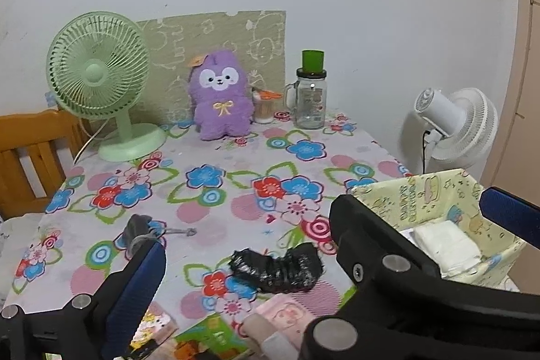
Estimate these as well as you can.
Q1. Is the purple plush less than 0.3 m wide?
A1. Yes

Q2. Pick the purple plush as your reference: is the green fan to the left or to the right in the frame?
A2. Left

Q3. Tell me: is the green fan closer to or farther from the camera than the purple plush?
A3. Closer

